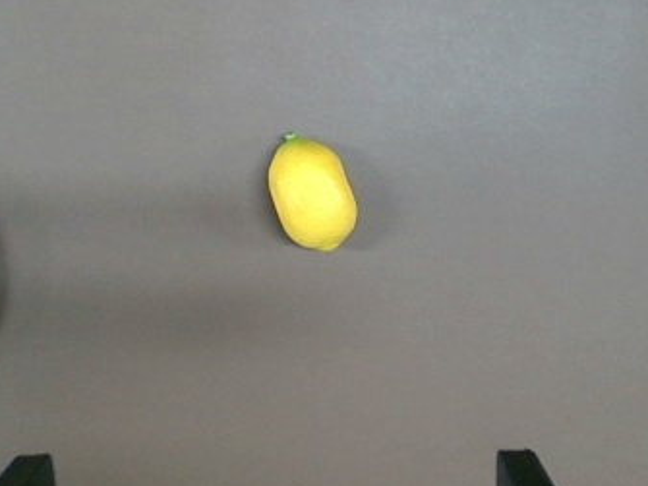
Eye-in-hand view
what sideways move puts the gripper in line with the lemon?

right by 0.3 centimeters

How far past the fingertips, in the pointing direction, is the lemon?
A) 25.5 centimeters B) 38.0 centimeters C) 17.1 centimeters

B

